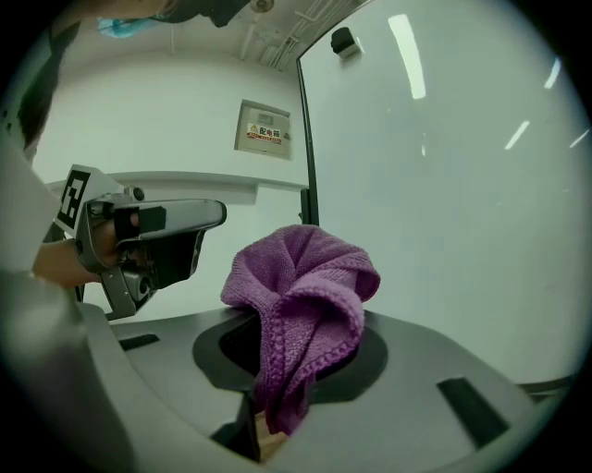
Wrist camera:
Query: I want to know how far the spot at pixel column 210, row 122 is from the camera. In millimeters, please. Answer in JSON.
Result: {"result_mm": 784}
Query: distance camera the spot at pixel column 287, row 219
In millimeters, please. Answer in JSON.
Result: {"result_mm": 1082}
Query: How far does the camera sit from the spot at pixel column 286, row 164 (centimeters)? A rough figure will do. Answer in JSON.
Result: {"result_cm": 107}
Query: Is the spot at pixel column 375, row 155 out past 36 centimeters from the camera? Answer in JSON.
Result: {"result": false}
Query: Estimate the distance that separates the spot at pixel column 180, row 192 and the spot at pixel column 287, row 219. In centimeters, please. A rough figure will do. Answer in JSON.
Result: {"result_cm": 82}
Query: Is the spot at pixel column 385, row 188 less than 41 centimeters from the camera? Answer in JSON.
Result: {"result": true}
